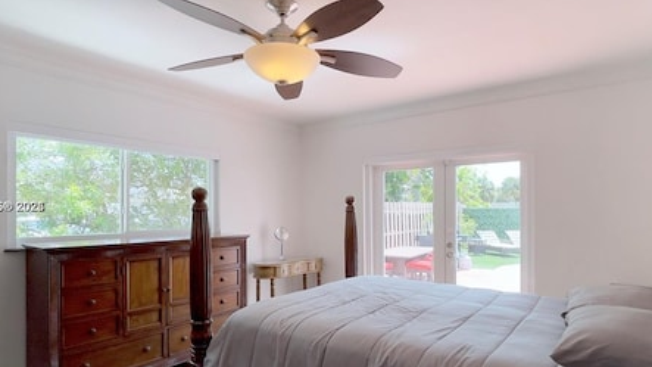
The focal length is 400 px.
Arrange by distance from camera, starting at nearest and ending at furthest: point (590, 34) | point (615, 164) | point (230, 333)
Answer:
point (230, 333), point (590, 34), point (615, 164)

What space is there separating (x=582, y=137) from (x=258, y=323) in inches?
122

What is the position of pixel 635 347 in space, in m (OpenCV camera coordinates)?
(0.95, 0.50, 1.18)

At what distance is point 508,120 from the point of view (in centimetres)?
375

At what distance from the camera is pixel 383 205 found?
472 centimetres

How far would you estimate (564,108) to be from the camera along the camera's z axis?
3.49 meters

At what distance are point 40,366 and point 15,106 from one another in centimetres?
185

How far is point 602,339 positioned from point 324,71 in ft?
8.75

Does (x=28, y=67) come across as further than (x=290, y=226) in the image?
No

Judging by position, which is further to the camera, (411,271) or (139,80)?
(411,271)

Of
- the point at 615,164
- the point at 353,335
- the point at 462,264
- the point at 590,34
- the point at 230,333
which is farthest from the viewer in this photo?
the point at 462,264

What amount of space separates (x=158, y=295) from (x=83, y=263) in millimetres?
643

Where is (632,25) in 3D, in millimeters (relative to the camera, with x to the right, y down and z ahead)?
(1910, -975, 2534)

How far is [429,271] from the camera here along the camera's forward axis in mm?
4307

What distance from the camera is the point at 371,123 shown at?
4685 mm

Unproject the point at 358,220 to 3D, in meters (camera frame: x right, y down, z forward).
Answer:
(0.38, 0.45, 4.68)

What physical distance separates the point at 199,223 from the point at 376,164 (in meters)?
2.79

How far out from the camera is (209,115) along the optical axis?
421 centimetres

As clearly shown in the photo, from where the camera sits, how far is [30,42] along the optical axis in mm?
2747

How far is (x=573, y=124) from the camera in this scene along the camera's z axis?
3.45 metres

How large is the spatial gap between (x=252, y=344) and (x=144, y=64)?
2.36m

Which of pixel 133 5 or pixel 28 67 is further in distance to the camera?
pixel 28 67

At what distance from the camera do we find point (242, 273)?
12.7 ft
